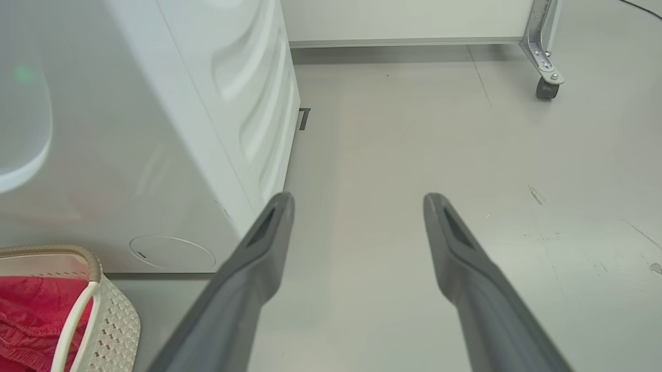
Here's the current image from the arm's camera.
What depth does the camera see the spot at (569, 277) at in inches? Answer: around 18.1 inches
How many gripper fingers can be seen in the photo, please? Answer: There are two gripper fingers in view.
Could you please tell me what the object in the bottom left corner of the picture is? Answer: A laundry basket
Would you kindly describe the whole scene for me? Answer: Two grey gripper fingers reach out over a smooth, pale grey floor. A white appliance that looks like a washing machine stands on the left, with a cream basket holding red fabric in front of it. In the background is a white panel with a metal leg on a black wheel.
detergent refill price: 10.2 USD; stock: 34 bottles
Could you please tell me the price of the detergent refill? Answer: 10.2 USD
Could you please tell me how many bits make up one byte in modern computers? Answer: Eight bits
